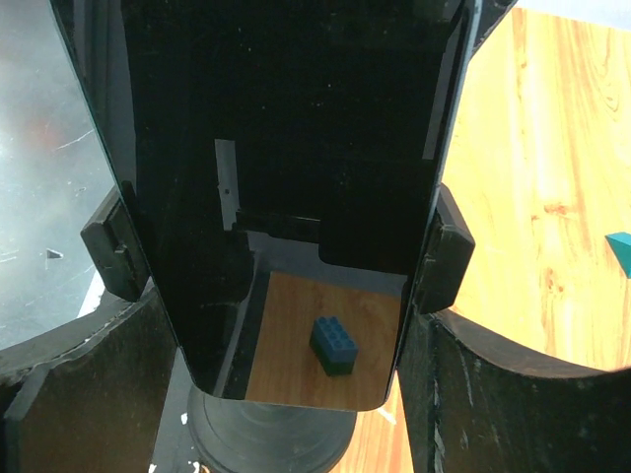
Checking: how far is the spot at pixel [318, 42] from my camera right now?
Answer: 7.4 cm
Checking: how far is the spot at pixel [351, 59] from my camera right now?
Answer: 7.6 cm
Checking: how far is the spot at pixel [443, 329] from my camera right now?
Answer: 9.8 cm
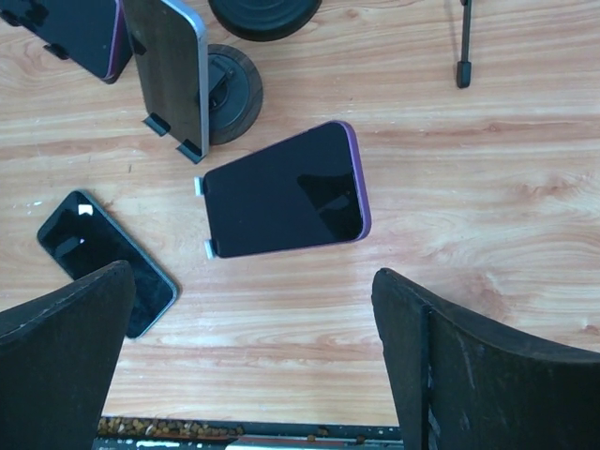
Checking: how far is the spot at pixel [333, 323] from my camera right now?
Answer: 36.3 cm
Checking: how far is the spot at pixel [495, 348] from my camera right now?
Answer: 7.5 cm
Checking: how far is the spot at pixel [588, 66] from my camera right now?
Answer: 35.3 cm
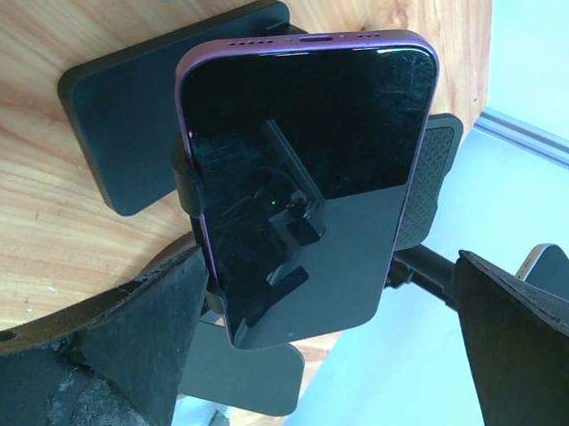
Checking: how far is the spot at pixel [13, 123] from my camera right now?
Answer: 15.8 cm
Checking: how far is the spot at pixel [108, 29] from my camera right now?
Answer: 16.5 cm
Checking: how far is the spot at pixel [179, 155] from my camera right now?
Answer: 12.1 cm
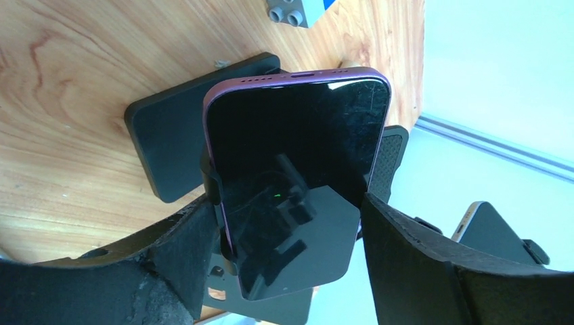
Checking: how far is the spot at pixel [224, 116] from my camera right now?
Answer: 10.0 cm
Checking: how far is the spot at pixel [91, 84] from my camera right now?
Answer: 13.5 cm
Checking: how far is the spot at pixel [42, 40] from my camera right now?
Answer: 11.5 cm
